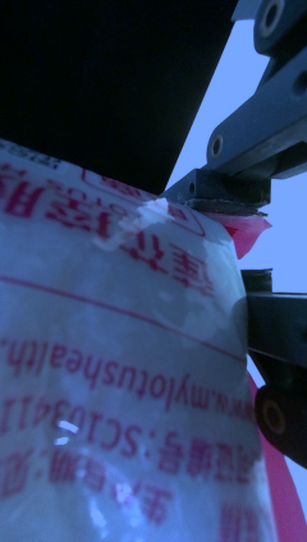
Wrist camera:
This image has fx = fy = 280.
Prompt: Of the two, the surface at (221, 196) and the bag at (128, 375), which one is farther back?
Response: surface at (221, 196)

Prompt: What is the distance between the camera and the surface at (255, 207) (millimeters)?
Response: 81

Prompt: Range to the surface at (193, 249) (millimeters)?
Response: 63

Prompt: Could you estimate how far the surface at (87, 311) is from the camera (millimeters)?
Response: 45

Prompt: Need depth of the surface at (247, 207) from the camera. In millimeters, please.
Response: 80

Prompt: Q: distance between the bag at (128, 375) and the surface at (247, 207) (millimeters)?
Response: 58

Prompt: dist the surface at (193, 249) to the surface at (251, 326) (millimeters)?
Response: 22

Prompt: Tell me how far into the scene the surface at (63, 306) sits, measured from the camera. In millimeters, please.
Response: 43

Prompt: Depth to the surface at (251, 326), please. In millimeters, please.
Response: 62

